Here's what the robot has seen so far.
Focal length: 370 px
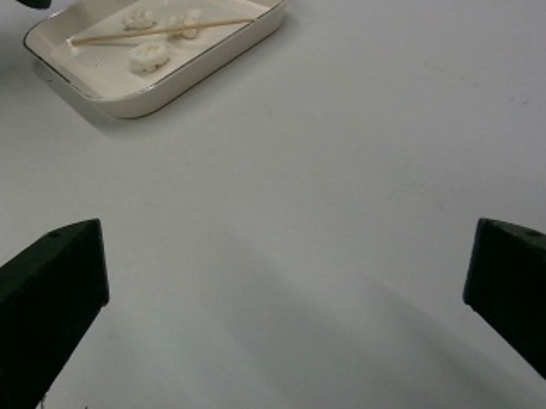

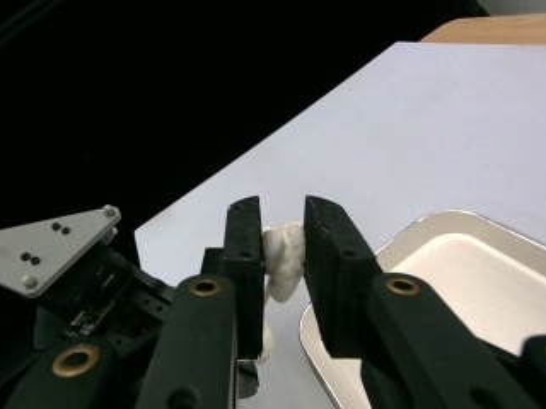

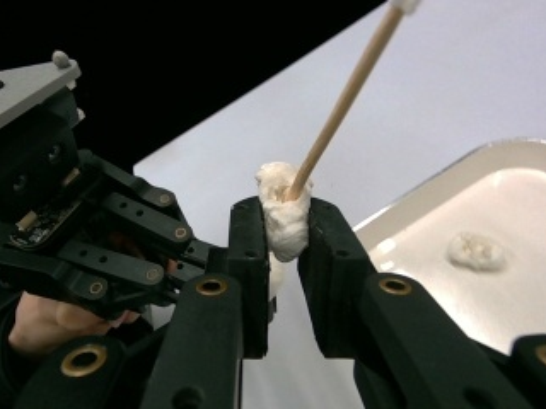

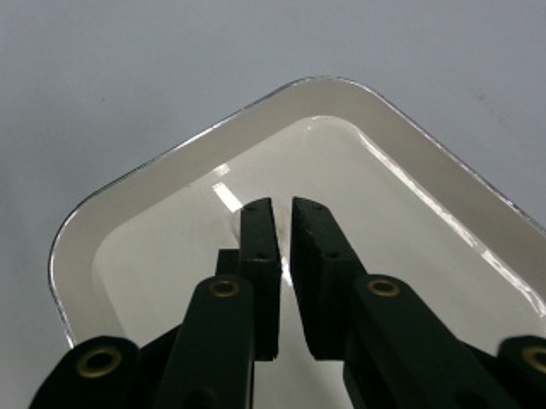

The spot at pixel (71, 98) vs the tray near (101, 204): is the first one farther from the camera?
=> Yes
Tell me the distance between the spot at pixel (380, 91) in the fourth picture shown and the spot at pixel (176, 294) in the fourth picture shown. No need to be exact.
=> The segment joining the spot at pixel (380, 91) in the fourth picture shown and the spot at pixel (176, 294) in the fourth picture shown has a length of 14 cm.
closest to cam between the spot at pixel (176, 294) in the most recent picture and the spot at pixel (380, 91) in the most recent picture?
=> Checking the spot at pixel (176, 294) in the most recent picture against the spot at pixel (380, 91) in the most recent picture, the one with less depth is the spot at pixel (176, 294) in the most recent picture.
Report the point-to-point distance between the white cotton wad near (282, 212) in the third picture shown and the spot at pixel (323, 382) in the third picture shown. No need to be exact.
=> From the white cotton wad near (282, 212) in the third picture shown to the spot at pixel (323, 382) in the third picture shown it is 13 cm.
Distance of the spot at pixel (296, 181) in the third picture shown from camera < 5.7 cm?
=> No
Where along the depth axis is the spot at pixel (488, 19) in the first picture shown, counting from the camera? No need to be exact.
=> Seen from the camera, the spot at pixel (488, 19) in the first picture shown lies at a depth of 22 cm.
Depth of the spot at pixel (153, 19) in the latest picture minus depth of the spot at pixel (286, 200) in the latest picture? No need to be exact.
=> Taking the spot at pixel (286, 200) in the latest picture as the reference, the spot at pixel (153, 19) in the latest picture is farther away by 7 cm.
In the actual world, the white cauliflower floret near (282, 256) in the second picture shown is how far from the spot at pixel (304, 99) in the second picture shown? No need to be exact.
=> distance from the white cauliflower floret near (282, 256) in the second picture shown to the spot at pixel (304, 99) in the second picture shown is roughly 120 cm
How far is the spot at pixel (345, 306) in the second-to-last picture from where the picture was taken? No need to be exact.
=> The photo places the spot at pixel (345, 306) in the second-to-last picture at a depth of 8 cm.
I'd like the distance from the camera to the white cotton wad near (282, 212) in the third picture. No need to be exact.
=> The distance from the camera to the white cotton wad near (282, 212) in the third picture is 11 cm.
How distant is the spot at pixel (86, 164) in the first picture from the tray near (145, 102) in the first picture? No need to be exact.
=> The Euclidean distance from the tray near (145, 102) in the first picture to the spot at pixel (86, 164) in the first picture measures 5 cm.
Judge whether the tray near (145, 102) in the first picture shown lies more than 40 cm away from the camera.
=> No
